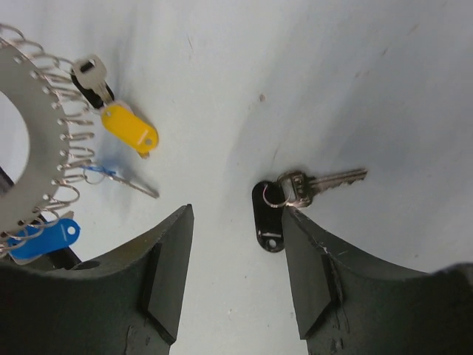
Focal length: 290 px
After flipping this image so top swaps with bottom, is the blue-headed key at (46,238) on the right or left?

left

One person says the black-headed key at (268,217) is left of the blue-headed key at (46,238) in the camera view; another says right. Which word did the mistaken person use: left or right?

left

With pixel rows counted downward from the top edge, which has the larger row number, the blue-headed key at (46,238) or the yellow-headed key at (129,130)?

the blue-headed key

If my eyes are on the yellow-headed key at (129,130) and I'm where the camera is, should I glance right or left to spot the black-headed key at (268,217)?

right

